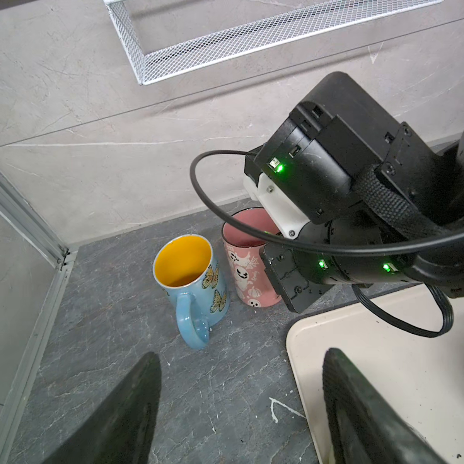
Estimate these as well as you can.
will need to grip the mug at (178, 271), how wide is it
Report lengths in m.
0.077 meters

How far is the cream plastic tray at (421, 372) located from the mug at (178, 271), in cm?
33.7 centimeters

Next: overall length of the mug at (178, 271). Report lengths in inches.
5.2 inches

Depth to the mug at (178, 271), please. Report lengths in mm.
393 millimeters

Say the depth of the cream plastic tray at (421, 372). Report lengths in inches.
12.3 inches

